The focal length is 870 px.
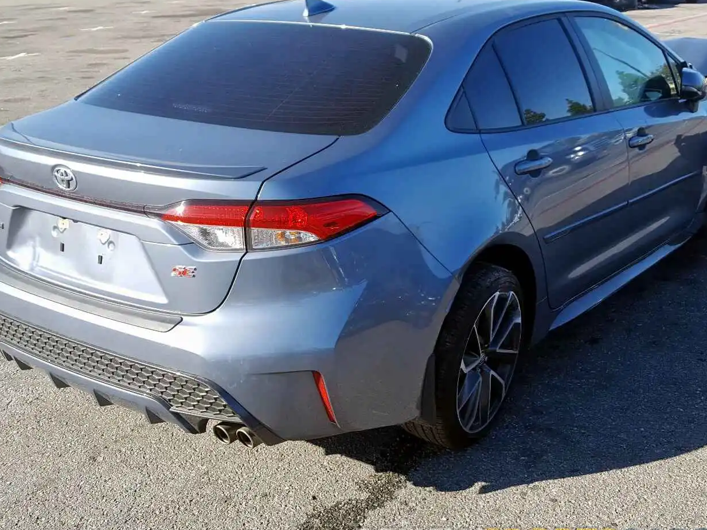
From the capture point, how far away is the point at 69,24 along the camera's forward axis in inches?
875

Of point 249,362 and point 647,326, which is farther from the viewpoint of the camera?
point 647,326

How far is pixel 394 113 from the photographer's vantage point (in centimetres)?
300

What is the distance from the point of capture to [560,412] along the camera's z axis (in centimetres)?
362

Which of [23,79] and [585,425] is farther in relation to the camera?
[23,79]

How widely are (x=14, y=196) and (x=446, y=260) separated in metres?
1.51

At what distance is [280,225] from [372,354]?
20.2 inches

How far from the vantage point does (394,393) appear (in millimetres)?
2906

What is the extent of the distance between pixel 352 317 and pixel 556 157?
135cm

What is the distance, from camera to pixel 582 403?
12.1 ft

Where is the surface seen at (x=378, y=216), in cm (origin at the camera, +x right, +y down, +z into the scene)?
(8, -15, 275)

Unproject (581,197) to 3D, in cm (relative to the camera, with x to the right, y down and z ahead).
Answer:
(98, -29, 372)

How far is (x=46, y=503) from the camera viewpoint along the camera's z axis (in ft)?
10.2

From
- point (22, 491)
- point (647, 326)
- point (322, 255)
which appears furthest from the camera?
point (647, 326)

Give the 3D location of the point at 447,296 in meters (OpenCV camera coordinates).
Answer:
(0.32, 0.11, 2.95)

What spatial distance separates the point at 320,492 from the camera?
10.3 ft

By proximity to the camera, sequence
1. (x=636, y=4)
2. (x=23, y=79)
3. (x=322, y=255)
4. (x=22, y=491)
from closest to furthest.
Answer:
(x=322, y=255) → (x=22, y=491) → (x=23, y=79) → (x=636, y=4)

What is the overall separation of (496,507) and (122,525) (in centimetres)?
127

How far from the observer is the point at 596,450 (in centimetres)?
335

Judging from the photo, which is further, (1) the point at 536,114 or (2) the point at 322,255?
(1) the point at 536,114

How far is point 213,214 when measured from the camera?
2607 mm

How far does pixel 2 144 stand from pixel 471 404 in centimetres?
194

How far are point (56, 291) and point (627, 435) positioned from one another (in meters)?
2.21
